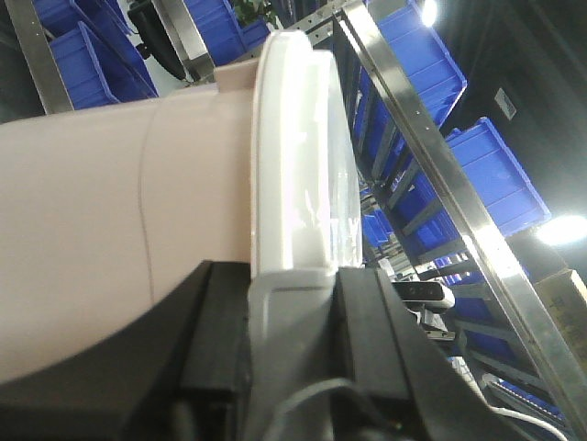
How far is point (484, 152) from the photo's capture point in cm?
124.4

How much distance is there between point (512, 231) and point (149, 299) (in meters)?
1.248

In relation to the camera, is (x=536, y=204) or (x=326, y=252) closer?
(x=326, y=252)

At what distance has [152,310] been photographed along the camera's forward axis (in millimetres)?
85

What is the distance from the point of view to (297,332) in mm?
91

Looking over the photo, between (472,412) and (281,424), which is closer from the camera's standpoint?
(472,412)

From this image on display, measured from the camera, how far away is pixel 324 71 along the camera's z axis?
0.115 meters

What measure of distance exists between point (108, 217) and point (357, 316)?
0.070 meters

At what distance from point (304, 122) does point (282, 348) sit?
5.0cm

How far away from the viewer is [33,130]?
13.6 cm

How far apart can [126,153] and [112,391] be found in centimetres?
7.1

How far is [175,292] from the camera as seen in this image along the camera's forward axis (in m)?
0.089

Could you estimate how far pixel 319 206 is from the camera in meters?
0.099

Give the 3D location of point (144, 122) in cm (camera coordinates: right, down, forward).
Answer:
(-3.8, -2.1, 12.3)

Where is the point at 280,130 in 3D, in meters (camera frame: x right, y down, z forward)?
(-0.001, -0.016, 0.101)

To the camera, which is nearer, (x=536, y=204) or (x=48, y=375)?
(x=48, y=375)

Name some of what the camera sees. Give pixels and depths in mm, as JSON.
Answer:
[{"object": "bin", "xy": [93, 231], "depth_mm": 118}]

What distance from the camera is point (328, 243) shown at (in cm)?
9.9
